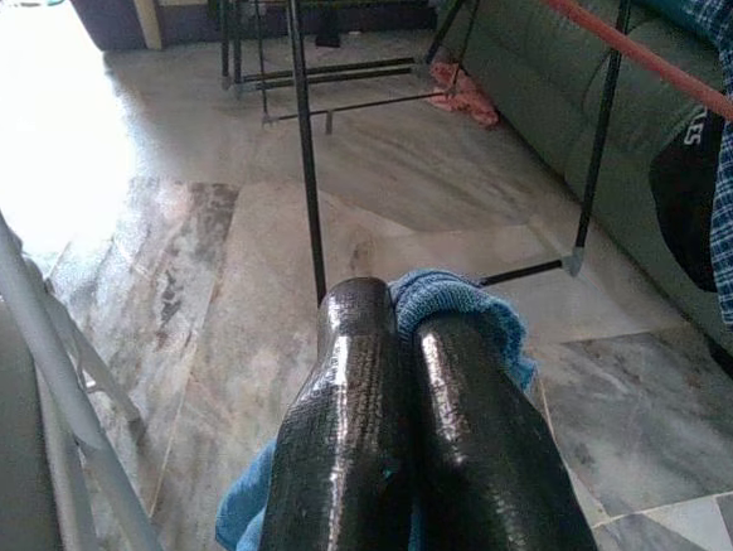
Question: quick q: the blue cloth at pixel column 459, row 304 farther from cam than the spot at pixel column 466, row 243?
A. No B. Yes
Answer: A

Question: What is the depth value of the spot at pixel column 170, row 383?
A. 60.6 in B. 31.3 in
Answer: B

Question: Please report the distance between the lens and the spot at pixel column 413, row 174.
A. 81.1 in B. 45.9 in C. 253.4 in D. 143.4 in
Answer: B

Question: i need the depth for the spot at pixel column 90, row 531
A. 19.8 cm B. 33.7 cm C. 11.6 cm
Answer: B

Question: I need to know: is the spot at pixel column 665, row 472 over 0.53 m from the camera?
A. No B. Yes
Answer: B

